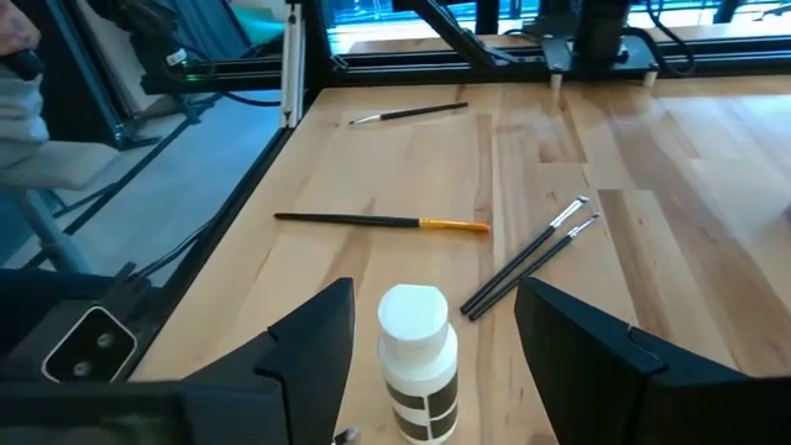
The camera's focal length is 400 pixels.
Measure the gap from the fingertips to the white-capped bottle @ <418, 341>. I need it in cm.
4.2 centimetres
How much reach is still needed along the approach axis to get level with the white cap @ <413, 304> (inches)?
1.4 inches
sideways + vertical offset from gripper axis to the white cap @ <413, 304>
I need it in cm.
left by 0.7 centimetres, down by 2.7 centimetres
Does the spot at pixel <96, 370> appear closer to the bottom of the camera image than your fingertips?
yes
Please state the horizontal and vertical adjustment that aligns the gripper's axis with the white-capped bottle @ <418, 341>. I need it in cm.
left by 0.5 centimetres, down by 3.4 centimetres
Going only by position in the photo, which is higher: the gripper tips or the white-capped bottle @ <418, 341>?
the gripper tips
